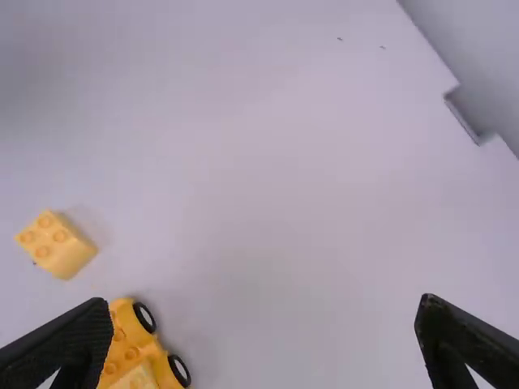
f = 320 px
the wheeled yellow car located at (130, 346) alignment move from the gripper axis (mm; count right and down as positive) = (-93, 120)
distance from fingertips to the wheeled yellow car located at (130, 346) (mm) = 174
